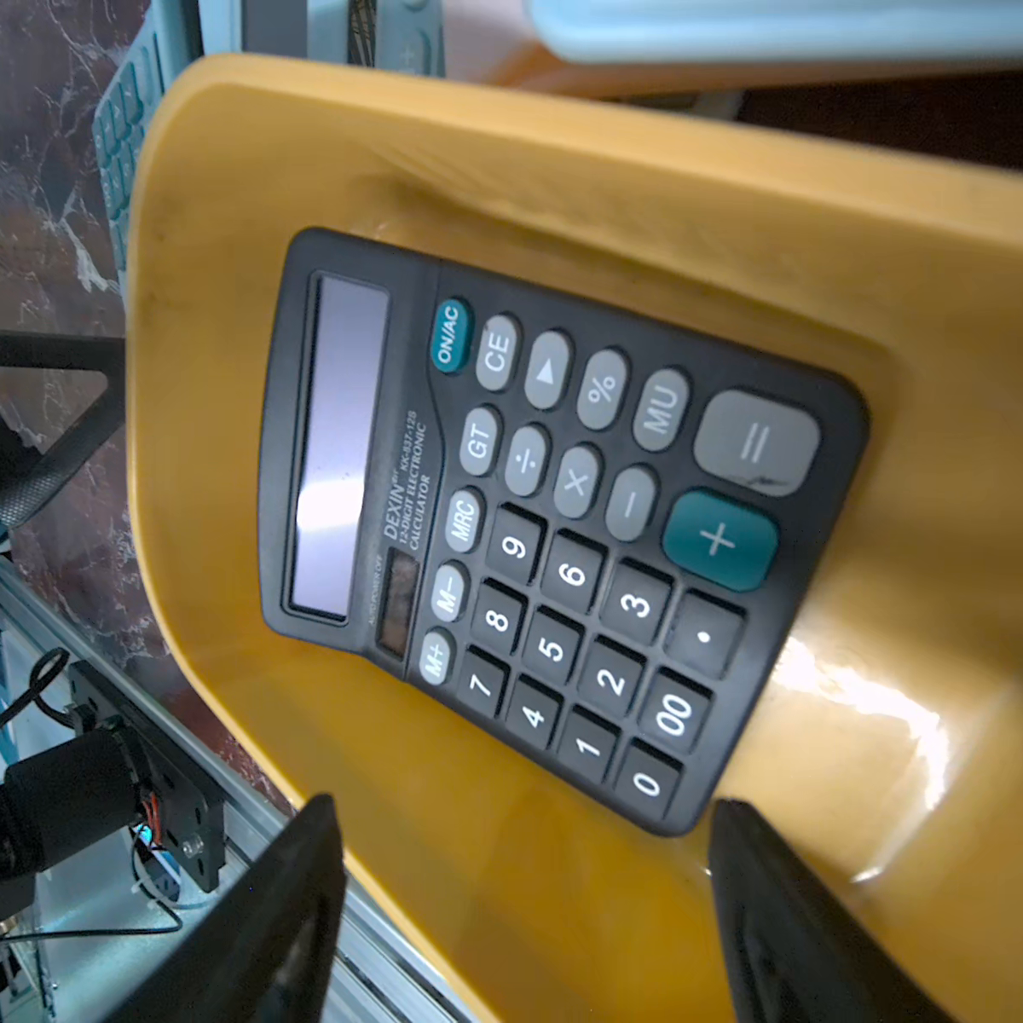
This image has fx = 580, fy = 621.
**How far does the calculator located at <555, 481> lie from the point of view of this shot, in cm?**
14.1

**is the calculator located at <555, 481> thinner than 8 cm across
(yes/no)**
no

